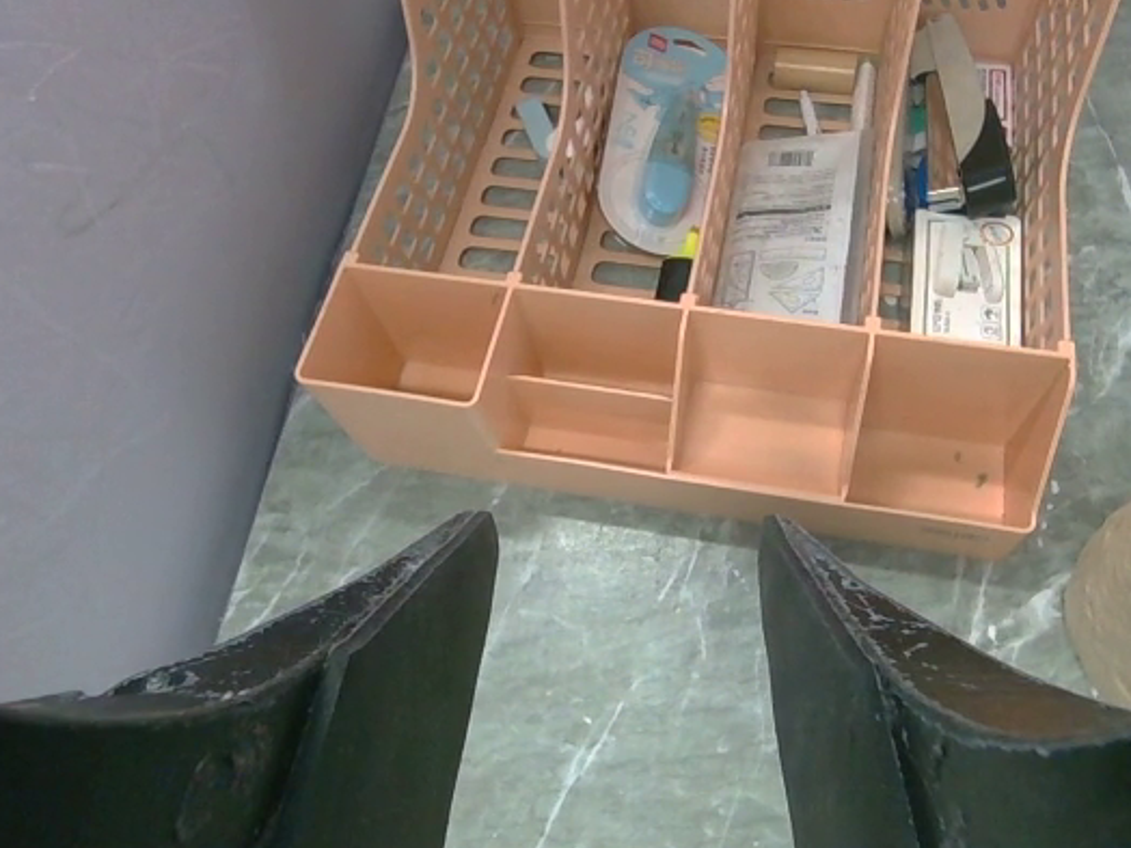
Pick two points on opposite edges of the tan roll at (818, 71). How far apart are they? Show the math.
Physical span ~ 5.0 cm
Edges: (774, 67), (855, 75)
Span in pixels = sqrt((855 - 774)**2 + (75 - 67)**2) = 81 px
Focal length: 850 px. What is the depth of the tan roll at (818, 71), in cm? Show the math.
Depth = focal length * physical span / span in pixels = 850 * 5.0 / 81 = 52.5 cm
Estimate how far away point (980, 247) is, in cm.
43.3
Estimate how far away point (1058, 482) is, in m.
0.416
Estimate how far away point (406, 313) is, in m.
0.417
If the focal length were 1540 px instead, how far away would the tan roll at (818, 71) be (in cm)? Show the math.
Depth = focal length * physical span / span in pixels = 1540 * 5.0 / 81 = 95.1 cm
